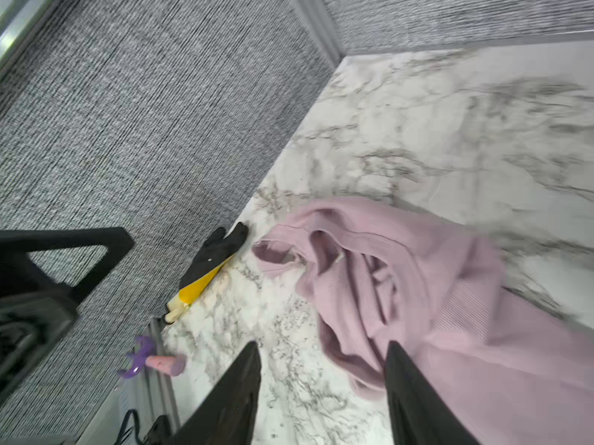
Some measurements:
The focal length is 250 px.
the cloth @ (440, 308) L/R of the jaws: right
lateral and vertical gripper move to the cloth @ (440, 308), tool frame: right: 10.1 centimeters / down: 7.4 centimeters
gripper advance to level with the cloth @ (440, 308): 9.1 centimeters
